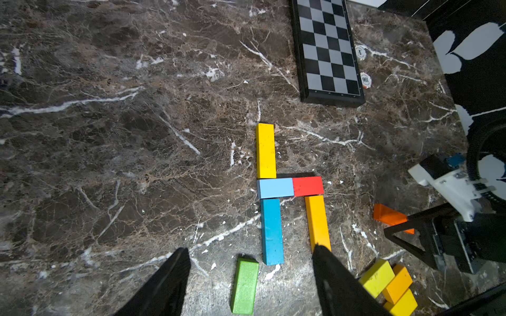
how far sideways is the checkered board at x=326, y=49 from the tool tip
(A) right 16.5 centimeters (B) left 16.5 centimeters
(A) right 16.5 centimeters
Along the approach direction, how far must the gripper still advance to reach the checkered board at x=326, y=49?
(A) 36.9 centimeters (B) 52.5 centimeters
(A) 36.9 centimeters
Does pointing the jaws straight at the checkered board at x=326, y=49 require an upward or a downward shift in the gripper camera image?
(A) up (B) down
(A) up
